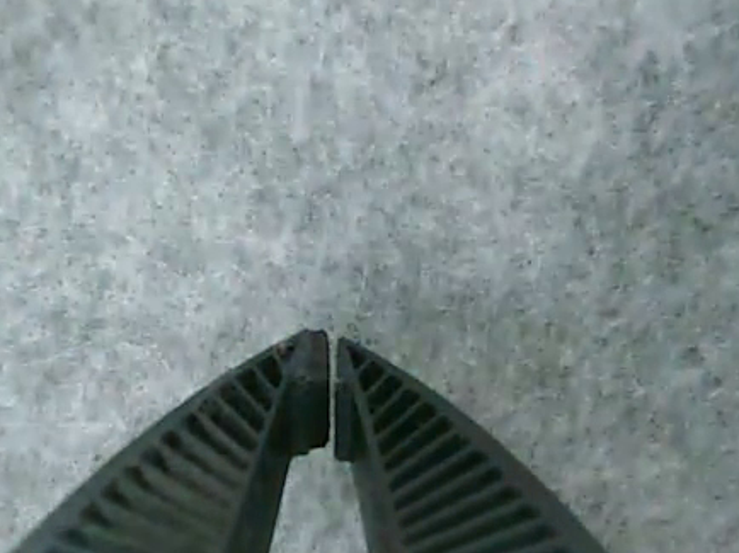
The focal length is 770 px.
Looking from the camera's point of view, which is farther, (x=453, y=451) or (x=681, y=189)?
(x=681, y=189)

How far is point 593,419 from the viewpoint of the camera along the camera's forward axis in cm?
13.5

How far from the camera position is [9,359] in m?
0.139

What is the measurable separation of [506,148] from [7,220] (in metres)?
0.091

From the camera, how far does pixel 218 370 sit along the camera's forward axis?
0.138 metres

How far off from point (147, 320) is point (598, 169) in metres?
0.085

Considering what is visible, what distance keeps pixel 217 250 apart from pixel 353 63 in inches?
1.65

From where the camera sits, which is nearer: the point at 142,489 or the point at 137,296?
the point at 142,489

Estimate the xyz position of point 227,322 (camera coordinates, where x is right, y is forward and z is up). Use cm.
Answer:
(-2.5, 13.8, -0.8)

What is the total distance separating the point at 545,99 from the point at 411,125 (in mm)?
25

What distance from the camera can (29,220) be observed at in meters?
0.139

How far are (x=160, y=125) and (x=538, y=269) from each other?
2.87 inches

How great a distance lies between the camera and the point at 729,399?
0.135 m

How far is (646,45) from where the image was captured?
13.6cm

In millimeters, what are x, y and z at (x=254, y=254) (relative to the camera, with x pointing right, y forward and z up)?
(-21, 138, 4)

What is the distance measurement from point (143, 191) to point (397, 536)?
0.081 metres

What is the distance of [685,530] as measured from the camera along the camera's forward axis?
0.135 meters

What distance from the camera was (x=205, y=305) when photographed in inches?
5.45

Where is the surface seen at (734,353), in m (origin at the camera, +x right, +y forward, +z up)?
(0.064, 0.135, -0.013)

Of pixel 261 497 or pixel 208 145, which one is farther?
pixel 208 145

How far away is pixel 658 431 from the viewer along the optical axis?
0.135 meters
